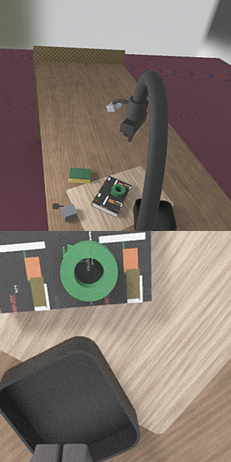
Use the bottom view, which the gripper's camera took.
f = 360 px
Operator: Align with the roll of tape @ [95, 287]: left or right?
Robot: Right.
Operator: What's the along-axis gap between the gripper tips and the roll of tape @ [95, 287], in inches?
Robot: About 11.2 in.
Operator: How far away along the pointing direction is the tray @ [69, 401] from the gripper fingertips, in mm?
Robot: About 326 mm.
